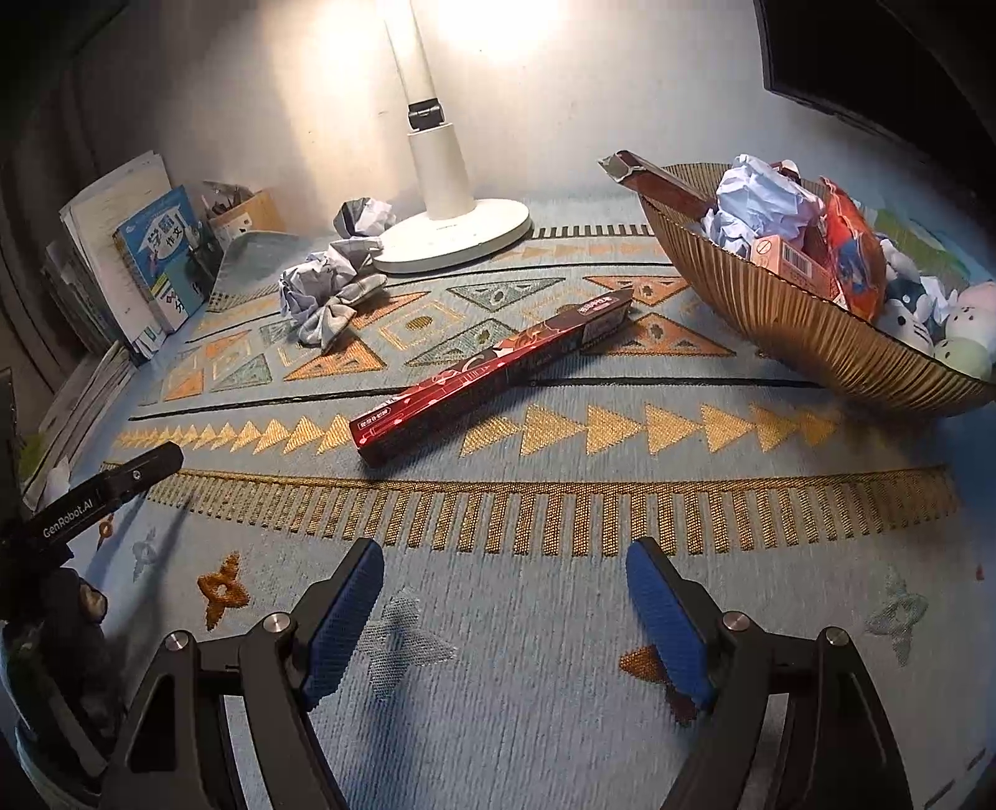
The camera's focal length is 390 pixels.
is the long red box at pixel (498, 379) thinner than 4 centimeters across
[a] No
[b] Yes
[b]
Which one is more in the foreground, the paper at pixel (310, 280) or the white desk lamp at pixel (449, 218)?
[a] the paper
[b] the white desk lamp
[a]
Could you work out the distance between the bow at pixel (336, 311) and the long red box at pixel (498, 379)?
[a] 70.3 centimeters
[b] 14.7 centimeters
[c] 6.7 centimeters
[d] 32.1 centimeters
[b]
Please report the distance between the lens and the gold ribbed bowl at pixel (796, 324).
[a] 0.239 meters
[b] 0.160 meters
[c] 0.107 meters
[c]
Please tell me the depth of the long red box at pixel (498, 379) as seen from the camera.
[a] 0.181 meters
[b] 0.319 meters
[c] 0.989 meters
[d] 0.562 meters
[a]
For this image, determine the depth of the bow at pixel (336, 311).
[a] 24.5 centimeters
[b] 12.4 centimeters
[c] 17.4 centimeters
[a]
